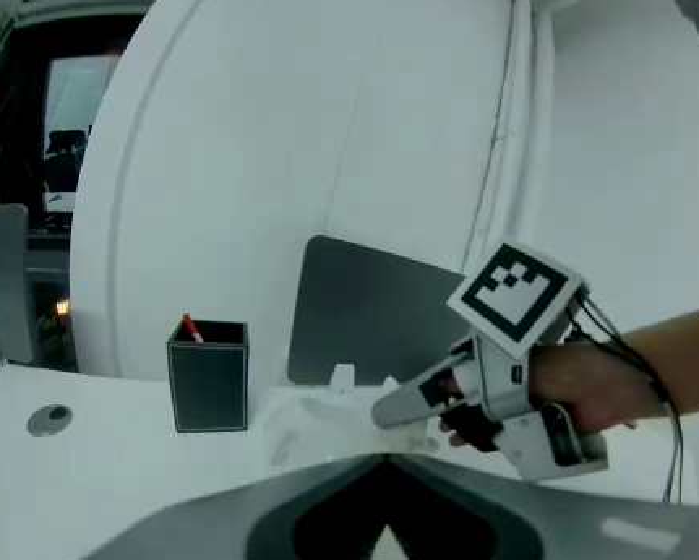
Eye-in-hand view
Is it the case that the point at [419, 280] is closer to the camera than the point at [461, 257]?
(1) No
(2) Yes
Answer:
(2) Yes
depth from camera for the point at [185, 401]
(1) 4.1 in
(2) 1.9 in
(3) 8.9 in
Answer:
(3) 8.9 in
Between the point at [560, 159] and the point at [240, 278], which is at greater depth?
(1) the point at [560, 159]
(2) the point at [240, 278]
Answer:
(1) the point at [560, 159]
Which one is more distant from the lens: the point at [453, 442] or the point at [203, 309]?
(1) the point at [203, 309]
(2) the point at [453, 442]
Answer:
(1) the point at [203, 309]
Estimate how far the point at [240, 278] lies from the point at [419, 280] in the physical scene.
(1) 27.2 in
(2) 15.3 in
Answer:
(2) 15.3 in
